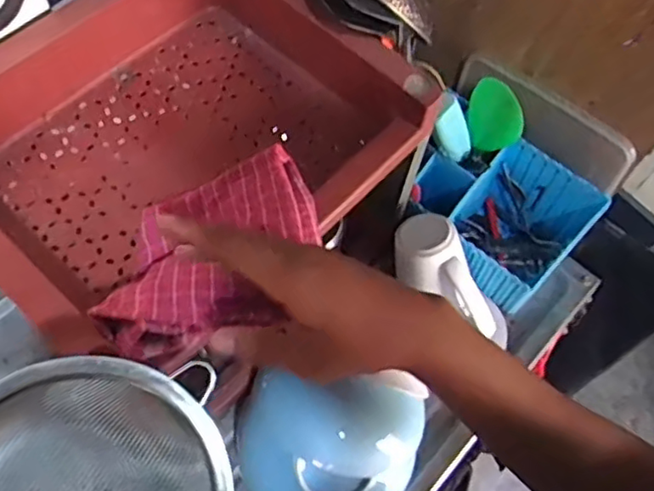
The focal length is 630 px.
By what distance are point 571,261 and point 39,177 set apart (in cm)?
58.9

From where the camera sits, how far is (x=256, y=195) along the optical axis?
493 millimetres

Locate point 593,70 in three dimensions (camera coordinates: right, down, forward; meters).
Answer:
(0.247, -0.163, 0.582)

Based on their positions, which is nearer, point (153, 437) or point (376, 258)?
point (153, 437)

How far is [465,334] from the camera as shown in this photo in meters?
0.397

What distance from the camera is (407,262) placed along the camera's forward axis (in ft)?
2.090

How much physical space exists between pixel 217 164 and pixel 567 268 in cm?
44.6

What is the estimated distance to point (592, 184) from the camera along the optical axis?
2.084ft

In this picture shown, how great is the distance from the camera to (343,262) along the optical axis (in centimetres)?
38.1

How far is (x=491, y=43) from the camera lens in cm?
64.7

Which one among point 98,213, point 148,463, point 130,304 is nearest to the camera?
point 148,463

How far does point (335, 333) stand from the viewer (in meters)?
0.369

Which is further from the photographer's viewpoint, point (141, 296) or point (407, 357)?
point (141, 296)

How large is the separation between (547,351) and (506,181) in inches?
8.26

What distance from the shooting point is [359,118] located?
58.8 centimetres

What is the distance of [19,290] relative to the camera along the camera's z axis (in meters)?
0.422

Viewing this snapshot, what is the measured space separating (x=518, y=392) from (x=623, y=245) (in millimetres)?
415

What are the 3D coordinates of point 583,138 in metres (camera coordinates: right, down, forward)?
(0.254, -0.107, 0.622)

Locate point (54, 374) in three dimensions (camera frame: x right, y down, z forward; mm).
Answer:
(-140, 66, 321)

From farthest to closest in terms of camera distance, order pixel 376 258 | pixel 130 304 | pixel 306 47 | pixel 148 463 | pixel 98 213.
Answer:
pixel 376 258
pixel 306 47
pixel 98 213
pixel 130 304
pixel 148 463

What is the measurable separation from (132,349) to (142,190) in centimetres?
18.1

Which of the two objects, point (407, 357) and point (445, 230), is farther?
point (445, 230)

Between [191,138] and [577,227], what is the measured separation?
41.9 cm
